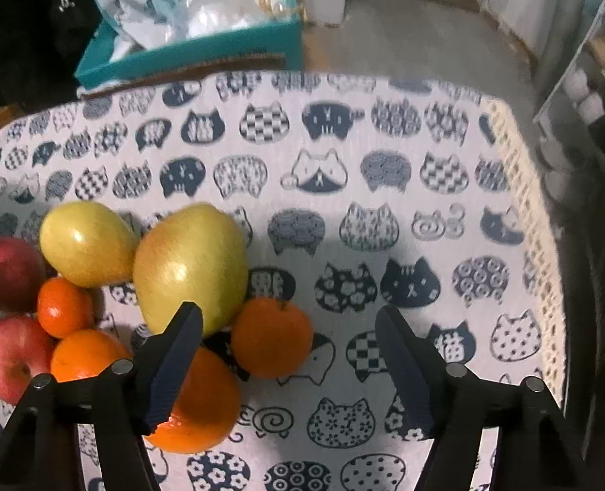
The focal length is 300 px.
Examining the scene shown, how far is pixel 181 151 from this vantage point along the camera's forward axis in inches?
8.97

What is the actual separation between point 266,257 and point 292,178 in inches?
2.54

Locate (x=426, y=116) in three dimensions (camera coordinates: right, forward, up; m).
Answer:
(0.105, 0.217, 0.105)

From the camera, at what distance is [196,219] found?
155 millimetres

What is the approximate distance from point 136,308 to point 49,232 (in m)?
0.09

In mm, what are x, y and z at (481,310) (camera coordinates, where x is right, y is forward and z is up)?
(123, 175, -45)

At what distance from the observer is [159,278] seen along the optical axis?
145mm

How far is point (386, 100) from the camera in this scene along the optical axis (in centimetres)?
21.9

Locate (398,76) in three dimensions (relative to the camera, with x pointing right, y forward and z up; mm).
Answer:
(302, 776, 512)

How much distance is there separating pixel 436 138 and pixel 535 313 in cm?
15.8

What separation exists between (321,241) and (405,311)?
7.6cm

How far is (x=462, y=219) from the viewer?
7.86 inches

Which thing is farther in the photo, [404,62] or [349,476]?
[404,62]

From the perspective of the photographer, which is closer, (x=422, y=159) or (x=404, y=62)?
(x=422, y=159)

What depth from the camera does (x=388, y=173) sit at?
220 mm

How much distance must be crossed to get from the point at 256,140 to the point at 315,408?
20.2 cm

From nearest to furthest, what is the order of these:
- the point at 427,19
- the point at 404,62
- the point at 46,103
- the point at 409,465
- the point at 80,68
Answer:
1. the point at 409,465
2. the point at 80,68
3. the point at 46,103
4. the point at 404,62
5. the point at 427,19

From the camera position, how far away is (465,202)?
0.668 feet

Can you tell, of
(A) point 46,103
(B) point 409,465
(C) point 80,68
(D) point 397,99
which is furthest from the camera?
(A) point 46,103

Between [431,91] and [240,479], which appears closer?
[240,479]

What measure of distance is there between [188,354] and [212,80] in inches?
9.28

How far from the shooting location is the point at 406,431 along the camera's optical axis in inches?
6.12

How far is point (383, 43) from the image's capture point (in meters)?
0.84
